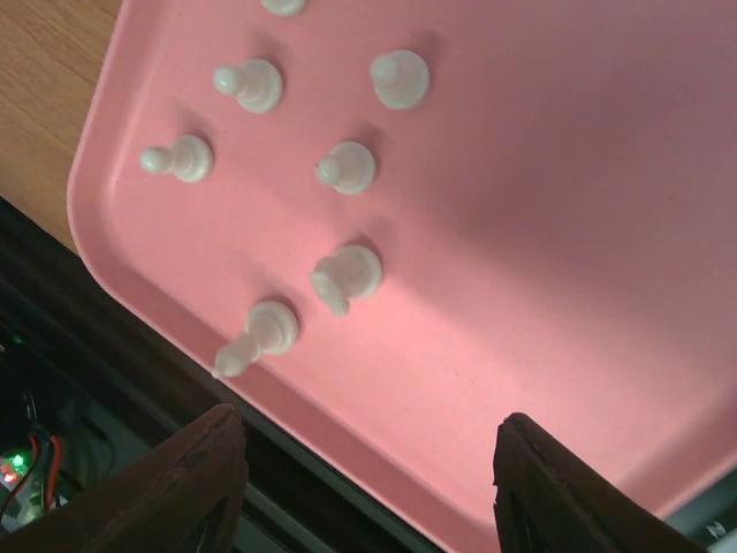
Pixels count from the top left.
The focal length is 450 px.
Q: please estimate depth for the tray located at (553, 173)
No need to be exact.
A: Approximately 12 centimetres.
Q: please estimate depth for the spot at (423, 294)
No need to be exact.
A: Approximately 14 centimetres.
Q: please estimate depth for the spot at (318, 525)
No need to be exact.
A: Approximately 20 centimetres.
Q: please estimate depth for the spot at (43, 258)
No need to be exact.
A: Approximately 20 centimetres.
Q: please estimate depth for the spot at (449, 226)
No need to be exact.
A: Approximately 14 centimetres.
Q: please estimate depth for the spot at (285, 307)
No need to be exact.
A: Approximately 16 centimetres.
